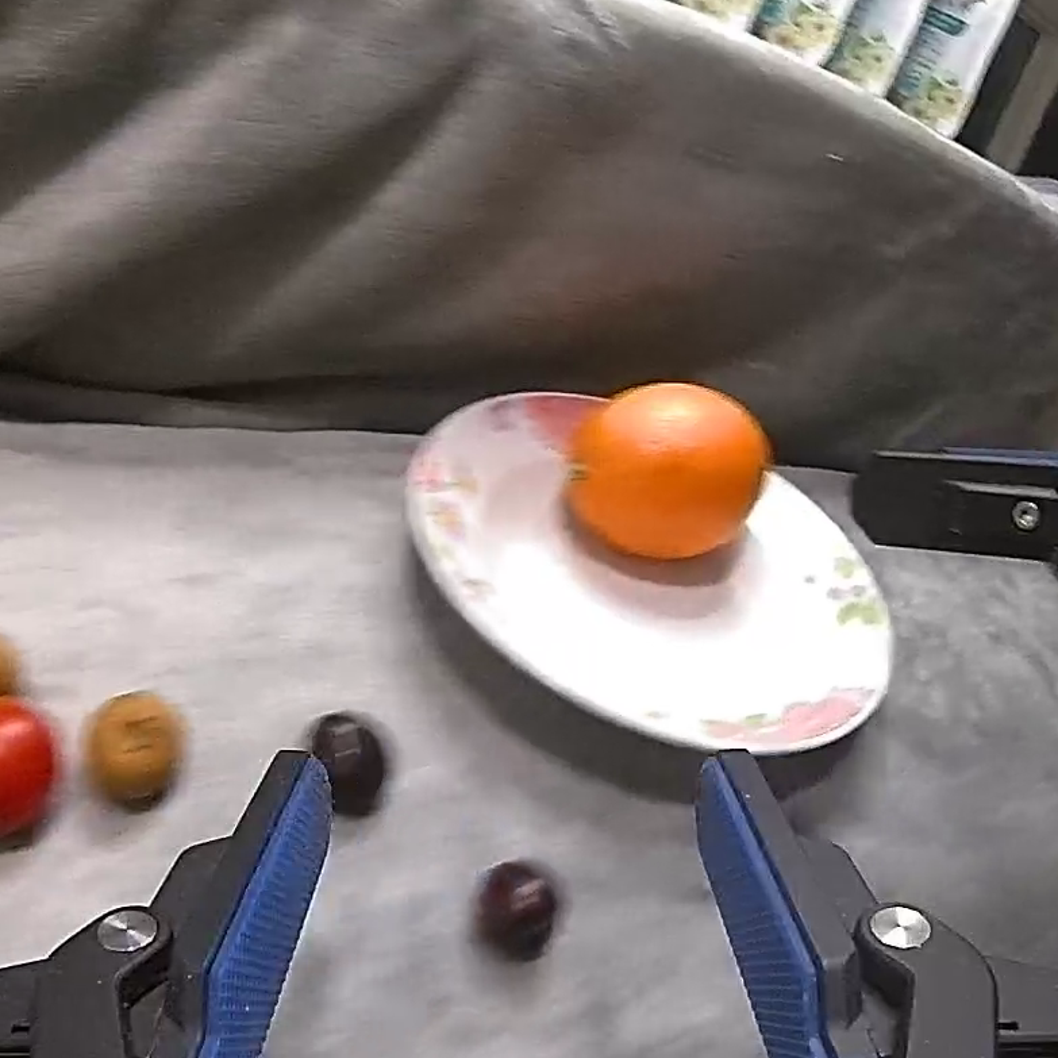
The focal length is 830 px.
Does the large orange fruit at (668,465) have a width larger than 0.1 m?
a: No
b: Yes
a
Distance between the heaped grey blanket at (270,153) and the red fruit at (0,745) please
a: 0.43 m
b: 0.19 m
b
